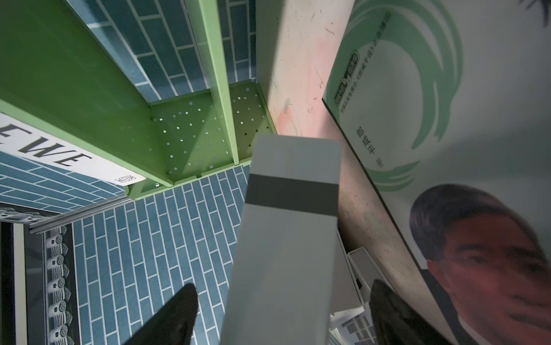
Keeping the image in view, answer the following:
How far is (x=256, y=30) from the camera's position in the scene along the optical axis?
413mm

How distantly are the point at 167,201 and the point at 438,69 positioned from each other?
987 millimetres

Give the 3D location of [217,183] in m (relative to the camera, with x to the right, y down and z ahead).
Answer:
(-0.297, 0.014, 0.924)

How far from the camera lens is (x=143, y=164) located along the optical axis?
0.318m

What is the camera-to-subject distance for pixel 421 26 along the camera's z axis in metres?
0.091

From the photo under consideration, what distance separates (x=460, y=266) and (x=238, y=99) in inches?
20.09

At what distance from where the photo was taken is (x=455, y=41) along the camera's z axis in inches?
3.20

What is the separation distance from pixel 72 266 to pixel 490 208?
117.3 centimetres

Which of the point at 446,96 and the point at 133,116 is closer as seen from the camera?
the point at 446,96

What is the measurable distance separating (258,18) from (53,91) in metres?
0.343

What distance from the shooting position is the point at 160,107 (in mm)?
470

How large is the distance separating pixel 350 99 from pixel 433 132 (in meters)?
0.067

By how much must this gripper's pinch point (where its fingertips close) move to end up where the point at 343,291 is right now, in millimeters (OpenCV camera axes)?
(81, 81, 152)

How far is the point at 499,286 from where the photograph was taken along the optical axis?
92 mm

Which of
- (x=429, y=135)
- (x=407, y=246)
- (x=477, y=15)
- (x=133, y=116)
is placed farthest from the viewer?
(x=133, y=116)

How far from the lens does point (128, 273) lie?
0.773 m

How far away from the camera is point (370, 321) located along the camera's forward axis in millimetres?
270

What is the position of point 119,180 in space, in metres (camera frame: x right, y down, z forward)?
(-0.254, 0.000, 0.308)

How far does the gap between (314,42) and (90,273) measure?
1.066m

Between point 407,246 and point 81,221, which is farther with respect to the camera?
point 81,221

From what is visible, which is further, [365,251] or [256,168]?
[365,251]

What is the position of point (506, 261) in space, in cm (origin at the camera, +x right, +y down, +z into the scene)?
(10.1, 3.4, 8.7)

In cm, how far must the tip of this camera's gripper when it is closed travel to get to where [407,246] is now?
10.5

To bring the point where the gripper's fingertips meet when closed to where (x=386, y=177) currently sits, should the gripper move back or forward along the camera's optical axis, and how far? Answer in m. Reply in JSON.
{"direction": "forward", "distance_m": 0.048}

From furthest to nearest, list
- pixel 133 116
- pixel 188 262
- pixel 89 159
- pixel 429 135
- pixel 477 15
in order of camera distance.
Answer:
pixel 188 262, pixel 133 116, pixel 89 159, pixel 429 135, pixel 477 15

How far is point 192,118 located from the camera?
481 millimetres

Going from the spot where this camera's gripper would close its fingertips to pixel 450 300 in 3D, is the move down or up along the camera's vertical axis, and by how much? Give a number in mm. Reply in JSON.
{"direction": "down", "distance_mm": 19}
